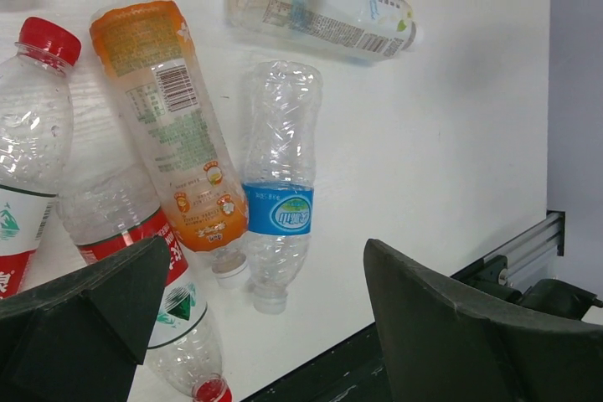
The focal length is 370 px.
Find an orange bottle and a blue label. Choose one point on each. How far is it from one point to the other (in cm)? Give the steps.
Orange bottle: pixel (141, 41), depth: about 22.8 cm
Blue label: pixel (280, 207), depth: about 30.5 cm
Difference in the image plane: about 13.7 cm
Depth difference = 30.5 - 22.8 = 7.7 cm
Distance = sqrt(difference in the image plane^2 + depth difference^2) = sqrt(13.7^2 + 7.7^2) = 15.7 cm
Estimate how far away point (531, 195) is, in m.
0.65
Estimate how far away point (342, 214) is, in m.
0.42
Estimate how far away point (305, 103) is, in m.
0.31
